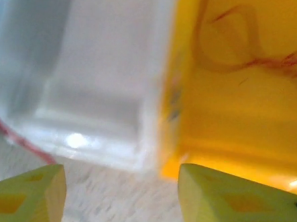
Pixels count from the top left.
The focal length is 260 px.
the yellow bin at [278, 137] forward offset from fingertips along the approach axis ... 3.0 inches
the yellow bin at [278, 137] lateral offset relative to the gripper ... Right by 4.3 inches
